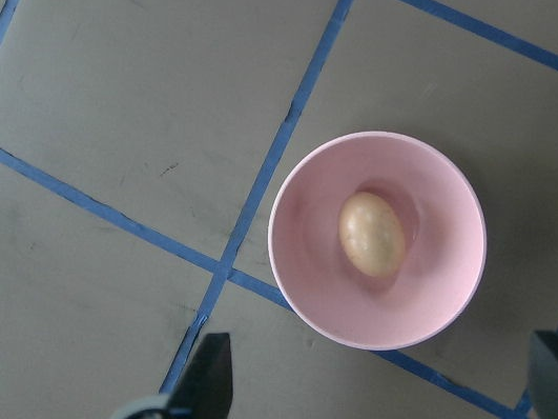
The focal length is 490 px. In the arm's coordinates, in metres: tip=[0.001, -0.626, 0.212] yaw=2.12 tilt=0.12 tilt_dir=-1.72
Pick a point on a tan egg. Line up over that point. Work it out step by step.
Tan egg: pixel (370, 226)
Spot straight below the gripper: (381, 246)
Gap right in the picture ~ -0.007 m
Gap up in the picture ~ 0.013 m
Picture right, in the arm's axes = (cos(yaw), sin(yaw)) = (cos(2.12), sin(2.12)) = (-0.522, 0.853)
Picture up, in the arm's axes = (-sin(yaw), cos(yaw)) = (-0.853, -0.522)
Move = gap right * picture right + gap up * picture up = -0.007 * (-0.522, 0.853) + 0.013 * (-0.853, -0.522) = (-0.007, -0.013) m
Target = tip + move = (0.001, -0.626) + (-0.007, -0.013) = (-0.006, -0.639) m
Distance to move = sqrt((-0.007)**2 + (-0.013)**2) = 0.015 m
Lined up before moving (within 0.02 m)? 0.015 < 0.02, so yes
